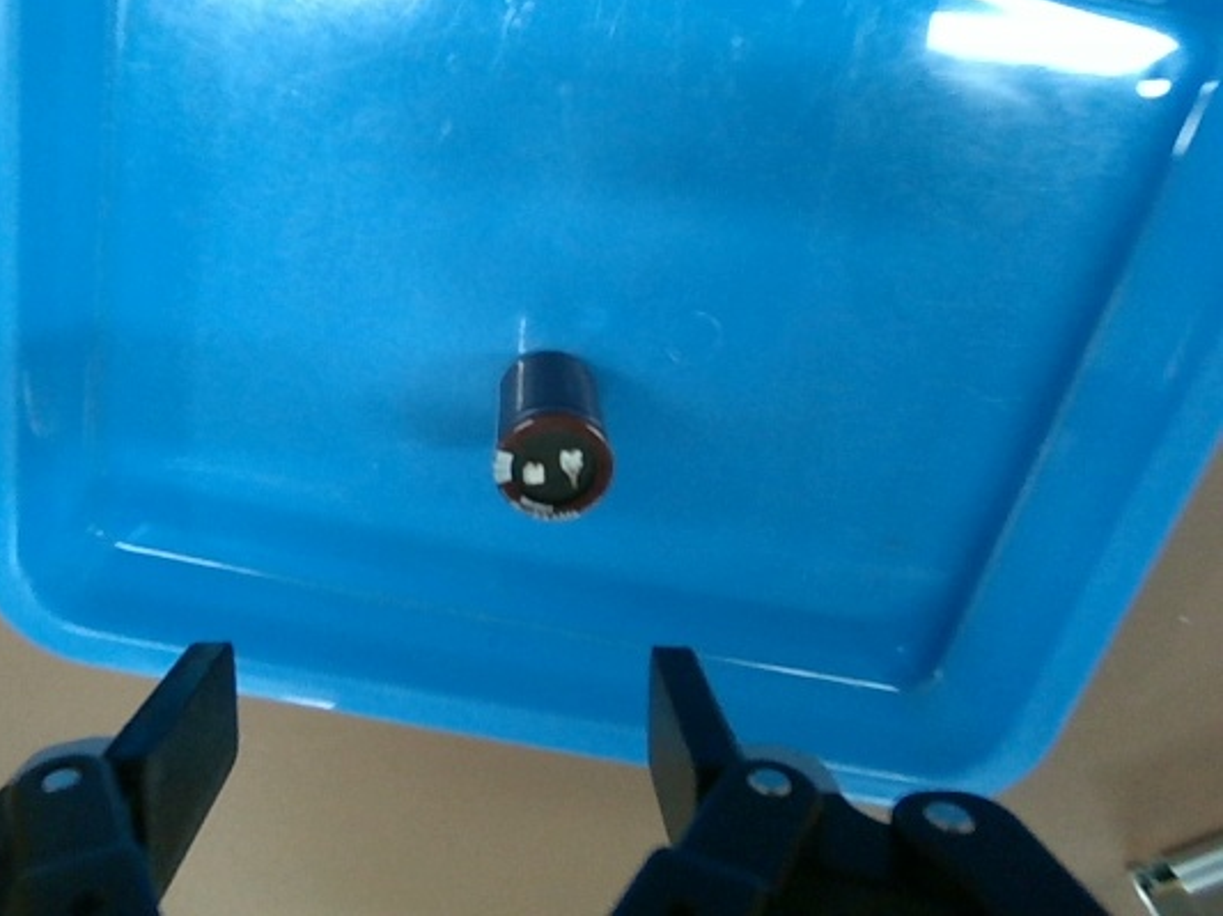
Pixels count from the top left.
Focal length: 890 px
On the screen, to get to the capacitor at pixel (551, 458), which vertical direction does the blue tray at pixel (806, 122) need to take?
down

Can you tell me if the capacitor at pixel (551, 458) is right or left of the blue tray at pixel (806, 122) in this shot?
left

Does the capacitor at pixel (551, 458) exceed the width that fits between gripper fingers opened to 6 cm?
no

